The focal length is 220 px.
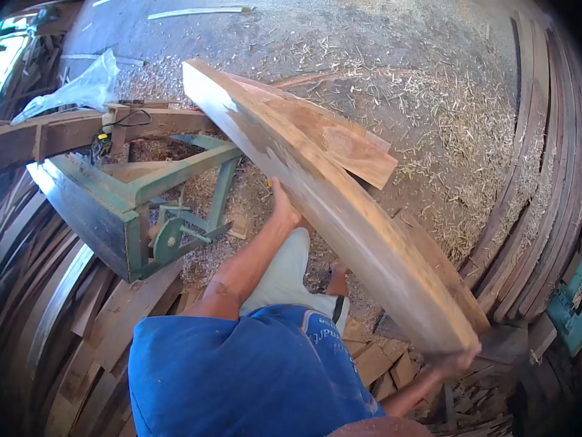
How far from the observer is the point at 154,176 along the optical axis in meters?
0.506

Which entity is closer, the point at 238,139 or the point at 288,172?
the point at 288,172

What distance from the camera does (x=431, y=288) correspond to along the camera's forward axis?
1.161ft

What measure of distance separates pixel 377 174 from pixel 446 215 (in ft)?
1.745

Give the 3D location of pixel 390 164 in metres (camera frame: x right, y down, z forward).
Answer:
(0.401, -0.216, 0.817)

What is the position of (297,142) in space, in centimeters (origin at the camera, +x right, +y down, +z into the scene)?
(1.5, -16.5, 46.5)

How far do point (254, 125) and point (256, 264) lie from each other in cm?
34.1

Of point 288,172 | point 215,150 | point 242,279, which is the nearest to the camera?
point 242,279

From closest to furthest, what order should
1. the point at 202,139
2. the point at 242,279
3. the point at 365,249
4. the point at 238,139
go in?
the point at 242,279
the point at 365,249
the point at 238,139
the point at 202,139

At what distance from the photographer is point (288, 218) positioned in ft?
1.672

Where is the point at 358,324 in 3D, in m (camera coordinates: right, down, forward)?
(0.459, 0.702, 1.335)

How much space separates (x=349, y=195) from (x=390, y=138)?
0.710 meters

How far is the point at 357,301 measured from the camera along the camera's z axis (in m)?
1.300

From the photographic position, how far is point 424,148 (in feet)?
2.972

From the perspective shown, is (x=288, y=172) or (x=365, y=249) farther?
(x=288, y=172)

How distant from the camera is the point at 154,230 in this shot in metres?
0.540

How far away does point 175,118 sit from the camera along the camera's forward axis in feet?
2.279

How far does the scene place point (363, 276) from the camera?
0.490 meters

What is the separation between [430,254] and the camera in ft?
3.044

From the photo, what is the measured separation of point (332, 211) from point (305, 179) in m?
0.091

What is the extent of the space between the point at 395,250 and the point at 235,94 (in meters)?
0.549

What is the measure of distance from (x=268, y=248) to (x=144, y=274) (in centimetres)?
41.2
